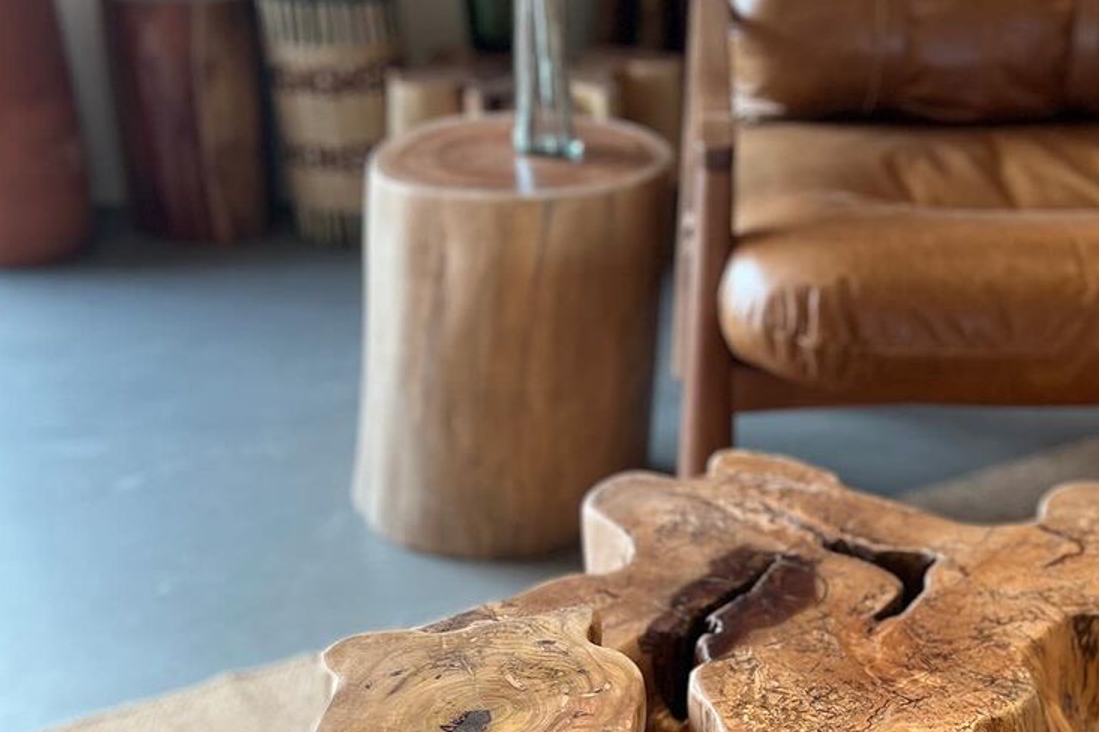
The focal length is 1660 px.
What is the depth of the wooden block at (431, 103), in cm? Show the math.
Endpoints: (386, 104), (464, 104)
Real size ≈ 14.9 cm
Size in the image = 464 − 386 = 78 px
Distance from the camera = focal length × real size / size in the image = 1660 × 14.9 / 78 = 317.1 cm
